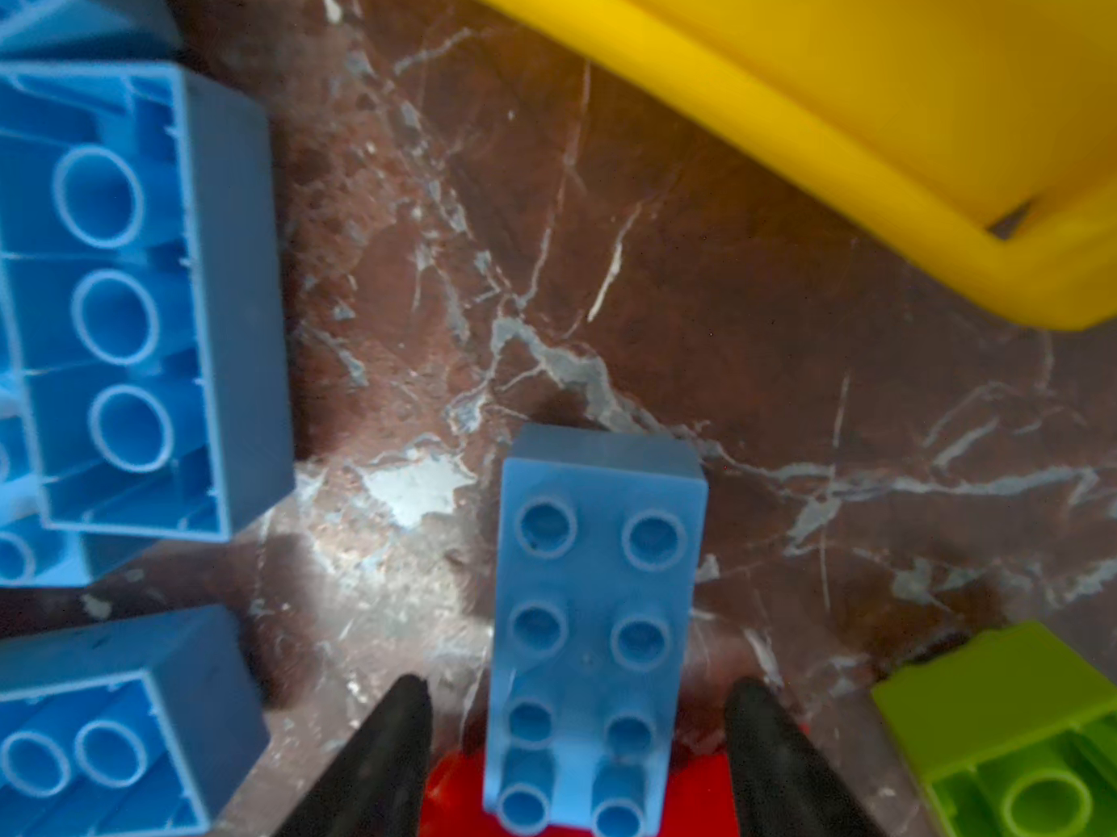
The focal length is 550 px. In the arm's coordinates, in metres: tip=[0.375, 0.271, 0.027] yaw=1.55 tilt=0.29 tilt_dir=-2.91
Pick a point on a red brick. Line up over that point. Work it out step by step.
Red brick: at (454, 817)
Where the gripper would land: (576, 699)
Offset right in the image ≈ -0.023 m
Offset up in the image ≈ -0.027 m
Image right, in the arm's axes = (cos(yaw), sin(yaw)) = (cos(1.55), sin(1.55)) = (0.021, 1.000)
Image up, in the arm's axes = (-sin(yaw), cos(yaw)) = (-1.000, 0.021)
Move = offset right × image right + offset up × image up = -0.023 × (0.021, 1.000) + (-0.027) × (-1.000, 0.021) = (0.027, -0.024) m
Goal = tip + move = (0.375, 0.271) + (0.027, -0.024) = (0.402, 0.247) m
Distance to move = √(0.027² + (-0.024)²) = 0.036 m
Lined up to begin with (within 0.02 m)? 0.036 ≥ 0.02, so no
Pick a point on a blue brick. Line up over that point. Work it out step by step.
Blue brick: at (602, 591)
Where the gripper would land: (576, 699)
Offset right in the image ≈ 0.004 m
Offset up in the image ≈ 0.023 m
Image right, in the arm's axes = (cos(yaw), sin(yaw)) = (cos(1.55), sin(1.55)) = (0.021, 1.000)
Image up, in the arm's axes = (-sin(yaw), cos(yaw)) = (-1.000, 0.021)
Move = offset right × image right + offset up × image up = 0.004 × (0.021, 1.000) + 0.023 × (-1.000, 0.021) = (-0.023, 0.004) m
Goal = tip + move = (0.375, 0.271) + (-0.023, 0.004) = (0.352, 0.275) m
Distance to move = √((-0.023)² + 0.004²) = 0.023 m
Lined up to begin with (within 0.02 m)? 0.023 ≥ 0.02, so no
